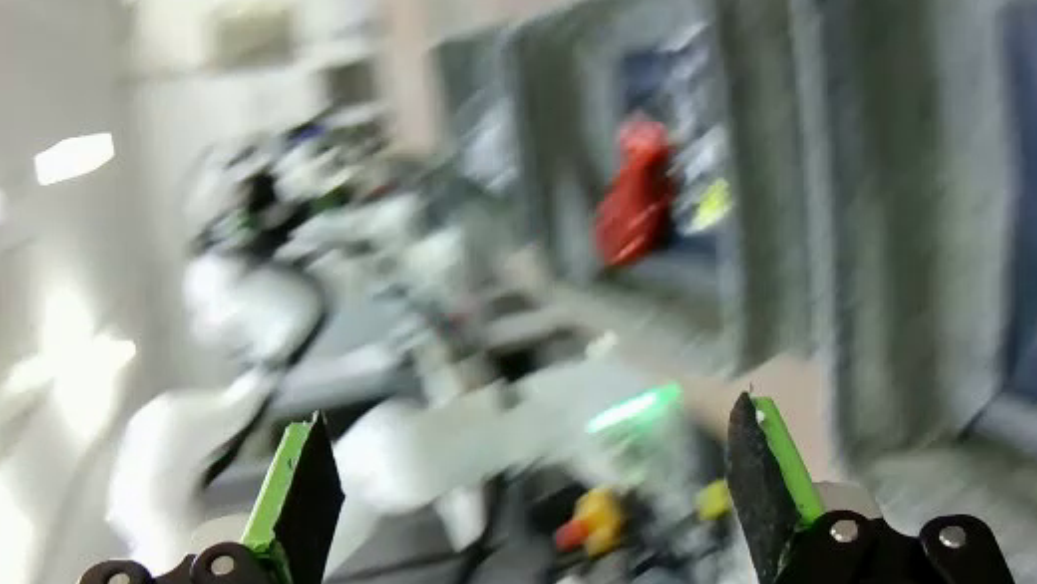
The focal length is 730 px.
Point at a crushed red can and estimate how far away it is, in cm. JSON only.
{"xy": [637, 188], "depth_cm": 50.5}
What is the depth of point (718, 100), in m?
0.327
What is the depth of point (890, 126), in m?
0.259
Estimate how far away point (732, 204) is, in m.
0.338
